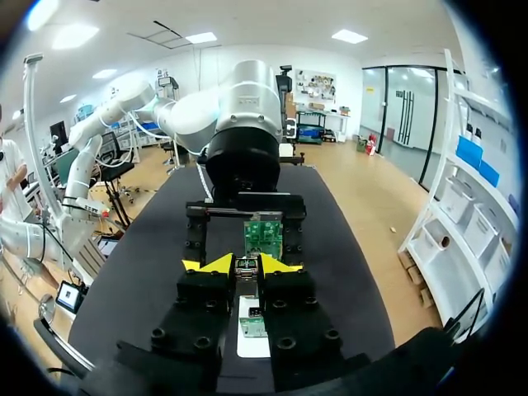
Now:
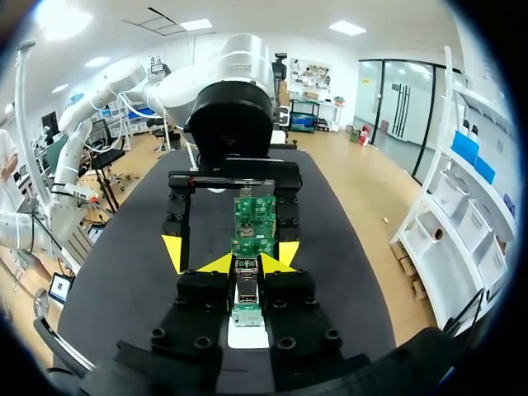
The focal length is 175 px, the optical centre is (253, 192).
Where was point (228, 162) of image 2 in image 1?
[240, 197]
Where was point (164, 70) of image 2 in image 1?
[171, 83]
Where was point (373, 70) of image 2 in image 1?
[376, 77]
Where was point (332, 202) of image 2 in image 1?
[337, 218]
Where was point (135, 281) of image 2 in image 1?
[149, 295]
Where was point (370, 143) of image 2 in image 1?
[376, 152]
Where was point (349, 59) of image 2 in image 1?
[352, 68]
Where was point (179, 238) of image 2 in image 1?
[198, 263]
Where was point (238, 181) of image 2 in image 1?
[249, 212]
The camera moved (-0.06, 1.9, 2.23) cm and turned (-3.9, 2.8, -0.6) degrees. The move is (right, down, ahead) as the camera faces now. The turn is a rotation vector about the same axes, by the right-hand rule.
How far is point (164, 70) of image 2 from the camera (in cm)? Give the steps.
Match in image 1: (171, 83)
Lens distortion: too large to triangulate
Depth by eye ~ 296.3 cm
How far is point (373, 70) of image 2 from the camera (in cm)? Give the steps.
Match in image 1: (376, 77)
Lens distortion: too large to triangulate
Depth by eye ~ 275.4 cm
